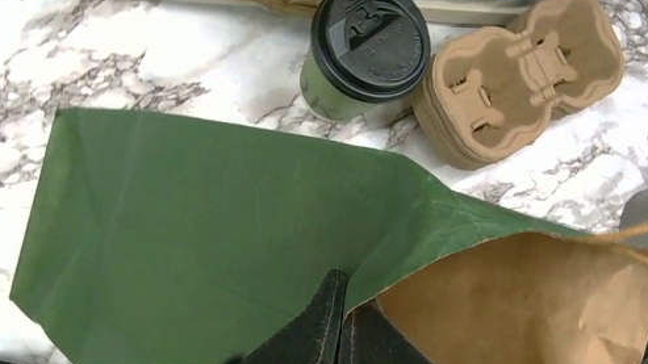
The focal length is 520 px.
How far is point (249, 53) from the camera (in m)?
0.446
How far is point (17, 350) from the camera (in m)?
0.362
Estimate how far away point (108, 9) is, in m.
0.409
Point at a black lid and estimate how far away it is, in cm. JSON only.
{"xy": [371, 44], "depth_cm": 35.8}
